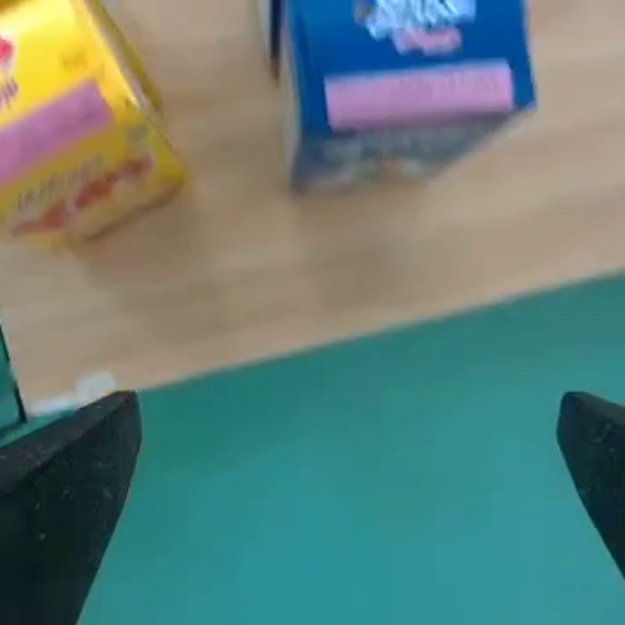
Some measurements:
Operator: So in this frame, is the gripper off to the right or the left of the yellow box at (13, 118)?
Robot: right
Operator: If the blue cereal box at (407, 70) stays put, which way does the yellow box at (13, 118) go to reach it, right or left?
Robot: right
